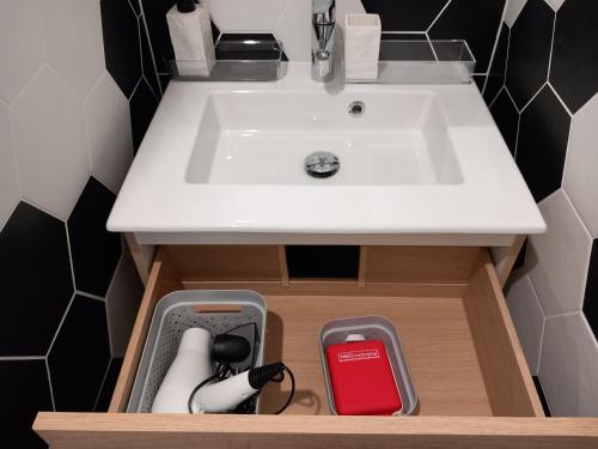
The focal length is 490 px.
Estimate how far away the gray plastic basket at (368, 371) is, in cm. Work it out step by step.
Edge pixels: (369, 315), (369, 415)
Actual size ≈ 17.0 cm
Size in the image = 415 - 315 = 100 px
Distance from the camera = focal length · actual size / size in the image = 490 · 17.0 / 100 = 83.3 cm
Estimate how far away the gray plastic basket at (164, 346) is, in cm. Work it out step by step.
Edge pixels: (142, 351), (264, 351)
Actual size ≈ 19.9 cm
Size in the image = 264 - 142 = 122 px
Distance from the camera = focal length · actual size / size in the image = 490 · 19.9 / 122 = 79.9 cm
